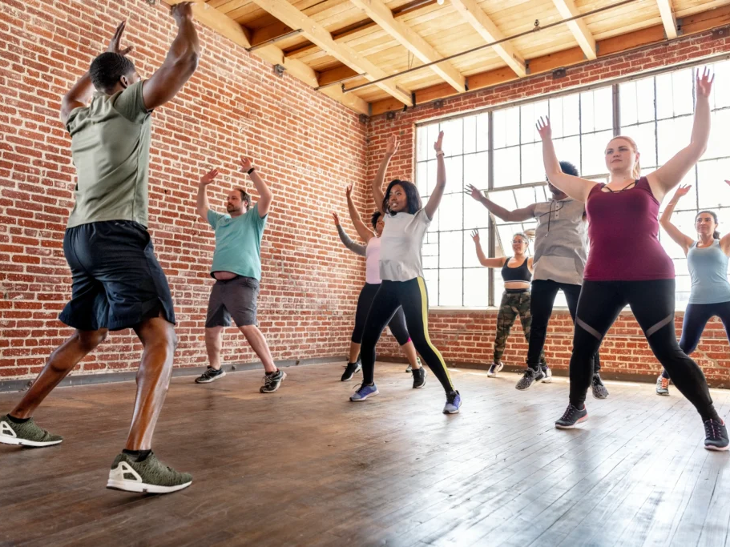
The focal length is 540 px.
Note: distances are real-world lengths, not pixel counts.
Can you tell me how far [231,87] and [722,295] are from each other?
521cm

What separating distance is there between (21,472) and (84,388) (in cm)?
257

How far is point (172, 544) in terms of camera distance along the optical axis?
1.26m

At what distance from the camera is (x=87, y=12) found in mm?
4764

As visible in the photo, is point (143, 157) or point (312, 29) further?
point (312, 29)

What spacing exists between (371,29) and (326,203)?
2.30 metres

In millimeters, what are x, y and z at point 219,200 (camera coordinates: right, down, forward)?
(-1601, -800, 5822)

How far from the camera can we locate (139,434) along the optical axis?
165 centimetres

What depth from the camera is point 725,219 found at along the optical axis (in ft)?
18.9

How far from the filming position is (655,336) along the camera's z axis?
98.7 inches

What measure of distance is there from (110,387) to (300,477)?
3.00 metres

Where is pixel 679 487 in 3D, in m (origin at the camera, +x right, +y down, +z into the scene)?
(1.08, 0.73, 1.87)

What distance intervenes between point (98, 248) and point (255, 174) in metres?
2.08

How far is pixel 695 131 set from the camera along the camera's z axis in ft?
8.28

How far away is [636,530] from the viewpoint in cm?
146

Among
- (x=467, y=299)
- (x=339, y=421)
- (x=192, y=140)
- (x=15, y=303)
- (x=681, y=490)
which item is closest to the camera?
(x=681, y=490)

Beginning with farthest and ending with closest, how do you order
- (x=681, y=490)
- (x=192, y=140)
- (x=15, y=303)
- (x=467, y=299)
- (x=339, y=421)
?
1. (x=467, y=299)
2. (x=192, y=140)
3. (x=15, y=303)
4. (x=339, y=421)
5. (x=681, y=490)

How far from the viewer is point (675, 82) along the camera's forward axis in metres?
6.35

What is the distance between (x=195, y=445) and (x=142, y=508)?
800mm

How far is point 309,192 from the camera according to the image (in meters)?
7.19

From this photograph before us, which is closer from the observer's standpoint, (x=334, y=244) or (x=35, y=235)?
(x=35, y=235)

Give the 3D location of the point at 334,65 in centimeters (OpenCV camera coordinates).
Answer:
(-42, -286, 734)
